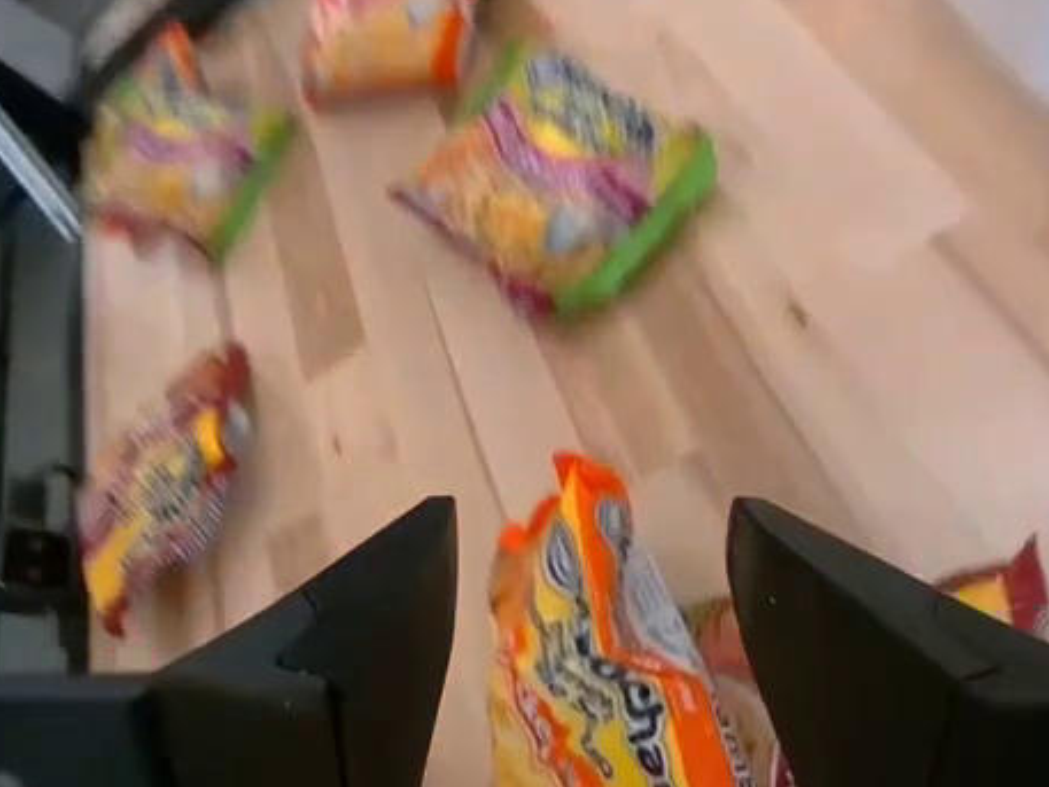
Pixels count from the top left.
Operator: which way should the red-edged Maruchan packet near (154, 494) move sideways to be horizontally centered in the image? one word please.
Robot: Right.
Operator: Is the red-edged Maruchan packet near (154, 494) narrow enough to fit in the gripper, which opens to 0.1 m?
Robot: No.
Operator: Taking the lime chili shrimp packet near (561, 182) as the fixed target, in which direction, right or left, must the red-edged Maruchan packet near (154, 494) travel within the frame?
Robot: Right.
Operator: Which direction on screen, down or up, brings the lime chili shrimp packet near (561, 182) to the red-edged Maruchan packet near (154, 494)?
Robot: Down.
